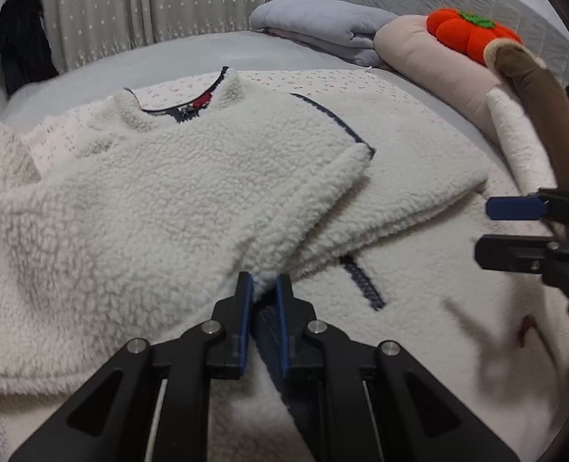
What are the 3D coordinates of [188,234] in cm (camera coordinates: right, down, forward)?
(-5.8, 0.2, 13.8)

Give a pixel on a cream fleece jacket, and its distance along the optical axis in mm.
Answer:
(197,193), 152 mm

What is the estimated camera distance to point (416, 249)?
16.9 cm

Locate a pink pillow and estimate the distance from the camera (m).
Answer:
(432, 60), 0.462 m

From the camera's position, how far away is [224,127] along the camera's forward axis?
0.196m

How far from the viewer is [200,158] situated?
173 millimetres

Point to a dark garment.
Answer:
[20,52]

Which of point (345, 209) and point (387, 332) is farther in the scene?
point (345, 209)

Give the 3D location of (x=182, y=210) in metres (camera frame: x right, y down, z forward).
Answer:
(-0.065, -0.013, 0.145)

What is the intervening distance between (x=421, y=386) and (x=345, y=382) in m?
0.026

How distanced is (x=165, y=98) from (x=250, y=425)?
434mm

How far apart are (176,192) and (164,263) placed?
0.053 metres

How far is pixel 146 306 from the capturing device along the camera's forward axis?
0.115m

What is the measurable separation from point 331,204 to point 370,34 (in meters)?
0.810

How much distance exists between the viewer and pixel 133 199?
148mm

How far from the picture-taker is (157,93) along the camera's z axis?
339mm

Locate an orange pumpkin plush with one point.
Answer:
(471, 32)

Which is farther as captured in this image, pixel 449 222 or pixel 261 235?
pixel 449 222

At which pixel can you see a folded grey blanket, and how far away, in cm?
(314, 24), 62.5 cm

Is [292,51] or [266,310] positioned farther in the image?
[292,51]

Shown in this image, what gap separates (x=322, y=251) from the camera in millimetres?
158

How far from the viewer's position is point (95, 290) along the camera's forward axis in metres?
0.108
